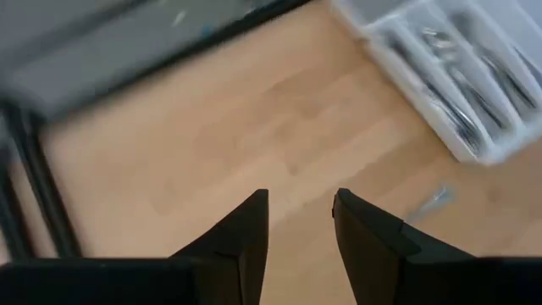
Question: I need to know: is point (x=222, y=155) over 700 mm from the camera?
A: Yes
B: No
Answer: B

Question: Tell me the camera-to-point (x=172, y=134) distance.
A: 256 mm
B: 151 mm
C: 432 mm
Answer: C

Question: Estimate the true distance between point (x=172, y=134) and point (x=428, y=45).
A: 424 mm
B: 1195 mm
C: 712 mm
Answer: A

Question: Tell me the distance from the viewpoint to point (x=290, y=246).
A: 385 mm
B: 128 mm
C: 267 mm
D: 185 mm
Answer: A

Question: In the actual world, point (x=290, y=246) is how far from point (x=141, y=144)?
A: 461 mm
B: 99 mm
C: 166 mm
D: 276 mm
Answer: D

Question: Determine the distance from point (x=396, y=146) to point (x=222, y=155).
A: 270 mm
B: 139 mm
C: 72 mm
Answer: A

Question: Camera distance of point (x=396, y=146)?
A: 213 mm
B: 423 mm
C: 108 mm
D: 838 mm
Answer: B

